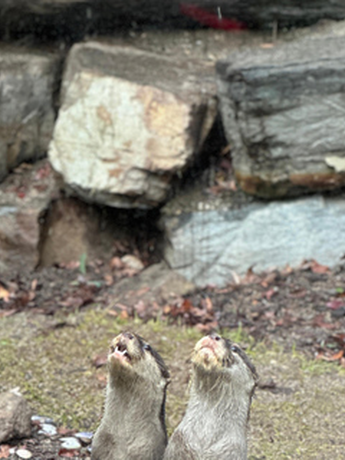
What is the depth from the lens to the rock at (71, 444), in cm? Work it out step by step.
Opposite edges: (60, 444), (80, 443)
Real span across the line of sight ≈ 11.1 cm
Apparent span = sqrt((80 - 60)^2 + (444 - 443)^2) = 20 px
Focal length ≈ 800 px
Distance = focal length * real span / apparent span = 800 * 11.1 / 20 = 444.0 cm
